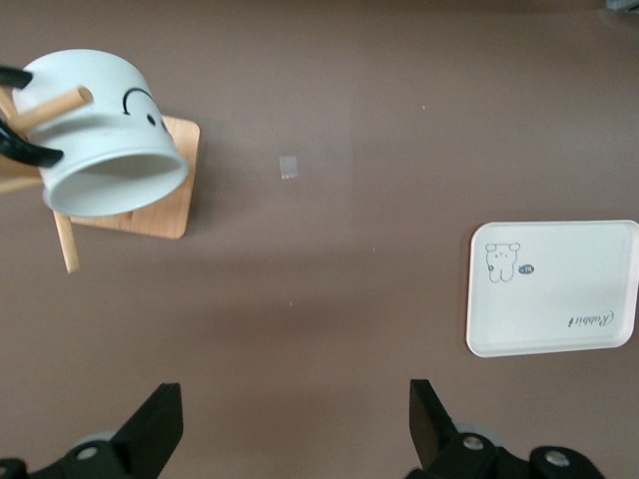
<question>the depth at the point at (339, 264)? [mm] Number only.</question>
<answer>578</answer>
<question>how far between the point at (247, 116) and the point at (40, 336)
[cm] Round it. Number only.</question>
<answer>42</answer>
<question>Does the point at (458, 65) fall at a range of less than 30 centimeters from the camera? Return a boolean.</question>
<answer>false</answer>
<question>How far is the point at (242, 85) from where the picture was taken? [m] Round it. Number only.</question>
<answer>0.52</answer>
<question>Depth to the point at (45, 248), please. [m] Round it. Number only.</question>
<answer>0.52</answer>
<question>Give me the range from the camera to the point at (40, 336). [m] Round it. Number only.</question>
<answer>0.53</answer>
